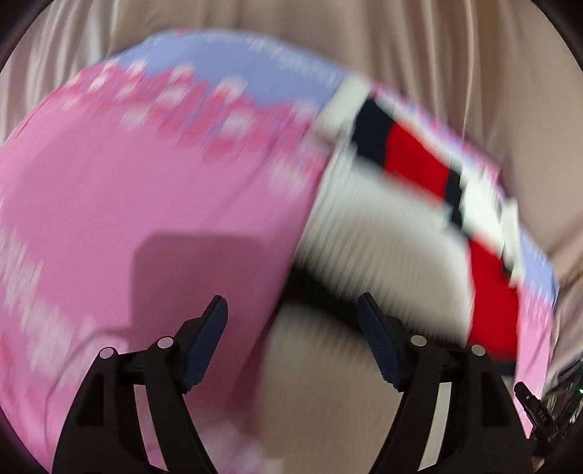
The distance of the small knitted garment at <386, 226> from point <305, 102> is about 7.3 inches.
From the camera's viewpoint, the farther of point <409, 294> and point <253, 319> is point <409, 294>.
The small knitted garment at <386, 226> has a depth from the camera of 7.9 inches.
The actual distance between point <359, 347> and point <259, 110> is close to 10.0 inches.
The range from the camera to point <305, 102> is 9.8 inches.
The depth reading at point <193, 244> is 5.9 inches.
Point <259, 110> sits 8.9 inches from the camera.
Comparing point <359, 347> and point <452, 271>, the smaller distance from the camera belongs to point <359, 347>.
